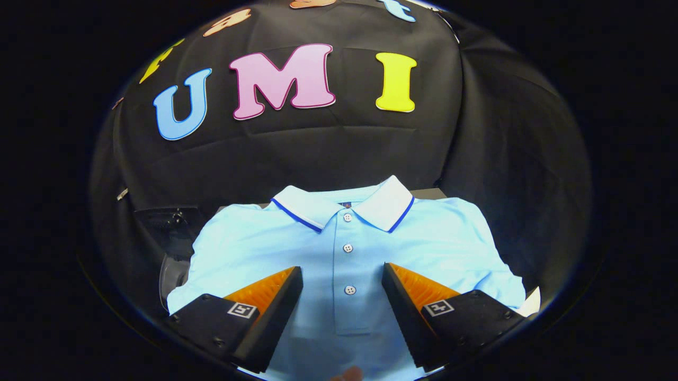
Input: How far does the light blue polo shirt @ (339, 248) lie from the point of view of this shot?
Output: 16.7cm
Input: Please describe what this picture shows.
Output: The picture shows a light blue polo shirt with a white collar between two black and orange gripper fingers, with colorful letters, including U, M and I, on a black cloth behind it.
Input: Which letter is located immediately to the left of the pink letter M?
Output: The blue letter U is immediately to the left of the pink letter M.
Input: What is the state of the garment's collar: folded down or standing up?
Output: Folded down
Input: In the actual world, the point at (224, 247) is how far from the light blue polo shirt @ (339, 248)?
Output: 14.5cm
